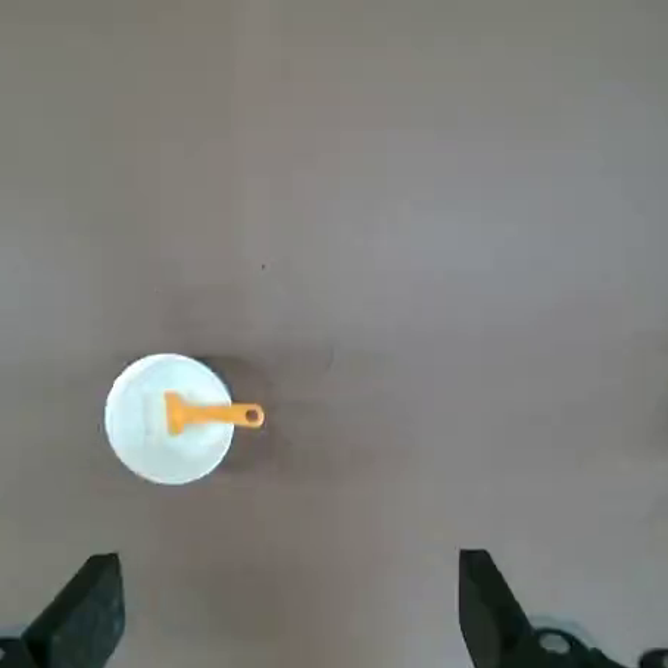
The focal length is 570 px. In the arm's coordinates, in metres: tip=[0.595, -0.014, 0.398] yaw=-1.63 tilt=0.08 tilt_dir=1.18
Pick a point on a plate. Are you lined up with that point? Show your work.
Plate: at (156, 427)
Where the gripper would land: (350, 375)
Gap right in the picture ≈ -0.186 m
Gap up in the picture ≈ -0.050 m
Picture right, in the arm's axes = (cos(yaw), sin(yaw)) = (cos(-1.63), sin(-1.63)) = (-0.059, -0.998)
Picture up, in the arm's axes = (-sin(yaw), cos(yaw)) = (0.998, -0.059)
Move = gap right × picture right + gap up × picture up = -0.186 × (-0.059, -0.998) + (-0.050) × (0.998, -0.059) = (-0.039, 0.189) m
Target = tip + move = (0.595, -0.014) + (-0.039, 0.189) = (0.556, 0.175) m
Length of the move = √((-0.039)² + 0.189²) = 0.193 m
Lined up (within 0.02 m)? 0.193 ≥ 0.02, so no
